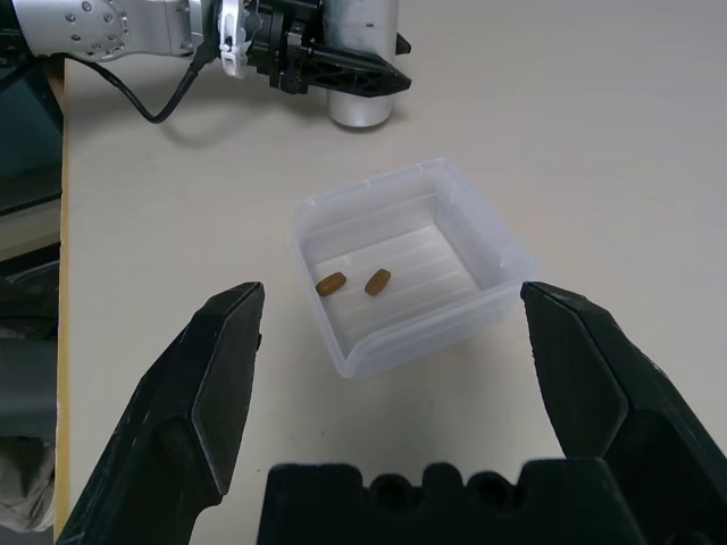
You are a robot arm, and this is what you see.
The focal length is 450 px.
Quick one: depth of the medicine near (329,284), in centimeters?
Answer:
I'd say 25.6 centimeters.
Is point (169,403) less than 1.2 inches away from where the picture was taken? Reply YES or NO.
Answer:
NO
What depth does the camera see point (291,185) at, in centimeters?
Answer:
Point (291,185) sits about 32.4 centimeters away.
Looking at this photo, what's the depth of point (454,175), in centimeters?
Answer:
It's about 26.2 centimeters away.
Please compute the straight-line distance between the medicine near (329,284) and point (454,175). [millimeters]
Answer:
That's roughly 97 millimeters.
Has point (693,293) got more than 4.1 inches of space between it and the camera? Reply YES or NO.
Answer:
YES
